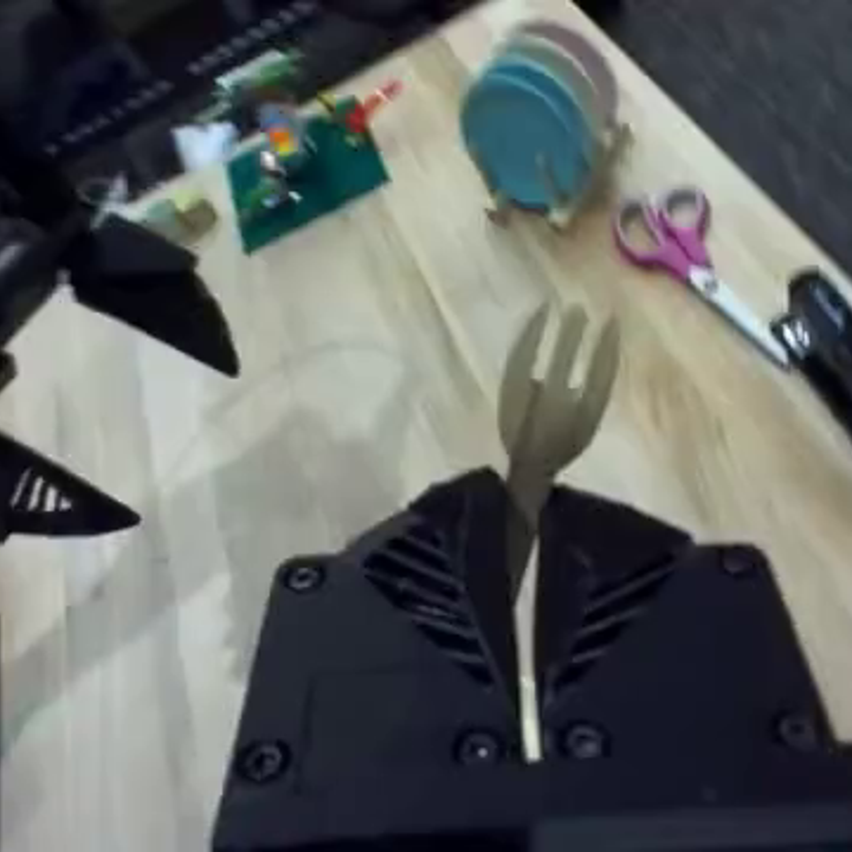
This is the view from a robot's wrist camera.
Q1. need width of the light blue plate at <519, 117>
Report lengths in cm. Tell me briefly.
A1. 11.2 centimetres or so.

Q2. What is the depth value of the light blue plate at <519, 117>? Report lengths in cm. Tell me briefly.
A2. Maybe 66.9 centimetres.

